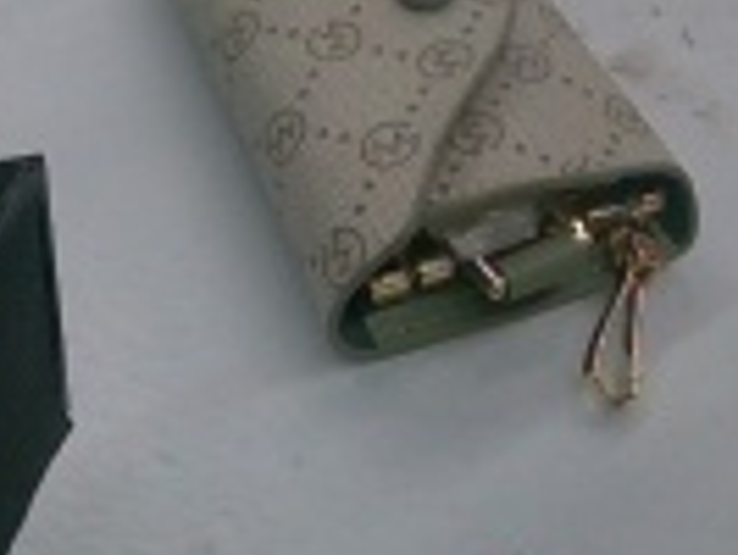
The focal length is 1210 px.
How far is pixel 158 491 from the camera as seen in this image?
6.64 inches

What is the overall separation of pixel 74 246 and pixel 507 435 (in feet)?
0.249

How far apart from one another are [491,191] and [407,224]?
0.051 feet

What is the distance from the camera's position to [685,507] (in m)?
0.169

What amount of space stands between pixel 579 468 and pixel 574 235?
0.035 metres

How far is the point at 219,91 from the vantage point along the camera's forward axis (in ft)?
0.665

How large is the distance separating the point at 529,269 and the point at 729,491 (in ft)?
0.138

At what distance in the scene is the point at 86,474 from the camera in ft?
0.558

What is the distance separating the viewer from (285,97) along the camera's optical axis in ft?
0.607

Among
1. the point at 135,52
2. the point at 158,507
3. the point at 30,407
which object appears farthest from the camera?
the point at 135,52

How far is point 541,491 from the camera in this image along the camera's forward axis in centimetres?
17.0

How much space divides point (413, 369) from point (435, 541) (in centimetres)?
2.8

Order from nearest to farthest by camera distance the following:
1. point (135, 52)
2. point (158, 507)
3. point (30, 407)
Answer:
1. point (30, 407)
2. point (158, 507)
3. point (135, 52)

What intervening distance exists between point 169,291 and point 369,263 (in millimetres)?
41

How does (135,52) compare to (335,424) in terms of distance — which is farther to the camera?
(135,52)

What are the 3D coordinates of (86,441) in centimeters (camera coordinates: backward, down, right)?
(-17.3, 2.3, -4.0)

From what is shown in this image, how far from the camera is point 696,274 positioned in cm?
19.6

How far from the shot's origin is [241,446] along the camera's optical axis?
0.173m

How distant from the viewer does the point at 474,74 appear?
7.09 inches

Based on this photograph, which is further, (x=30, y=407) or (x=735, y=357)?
(x=735, y=357)

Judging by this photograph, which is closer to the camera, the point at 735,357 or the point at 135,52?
the point at 735,357

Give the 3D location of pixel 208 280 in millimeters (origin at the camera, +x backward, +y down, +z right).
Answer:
(-193, 0, -26)

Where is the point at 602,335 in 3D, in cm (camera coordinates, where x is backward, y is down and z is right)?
(-18.4, 0.9, 3.6)
